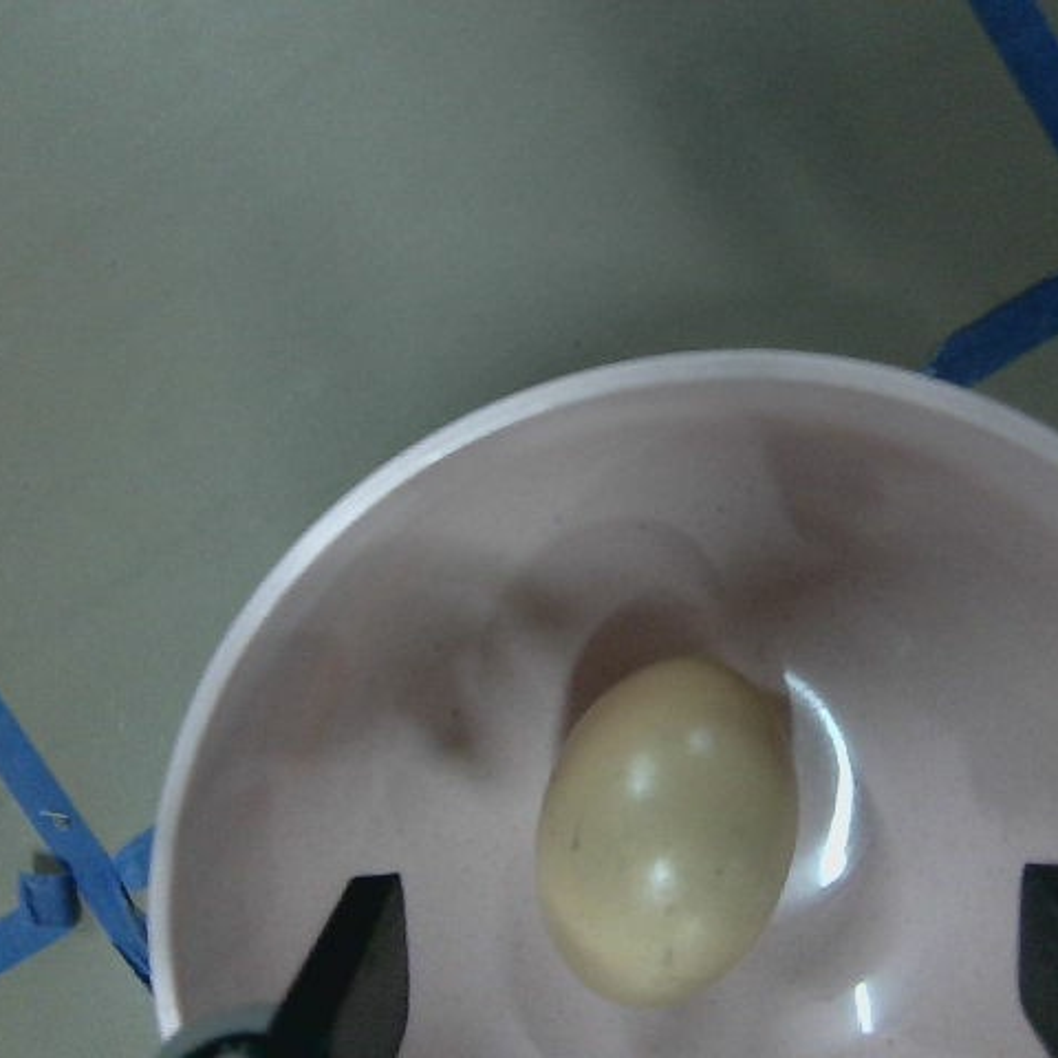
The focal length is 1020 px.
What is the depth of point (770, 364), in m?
0.118
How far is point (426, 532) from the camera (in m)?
0.143
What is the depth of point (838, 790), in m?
0.187
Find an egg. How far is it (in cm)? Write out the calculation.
Pixel: (666, 832)
Endpoints: (611, 999), (722, 667)
Span in pixels = √((722 − 611)² + (999 − 667)²) = 350 px
Real span ≈ 5.6 cm
Distance = focal length × real span / span in pixels = 1020 × 5.6 / 350 = 16.3 cm
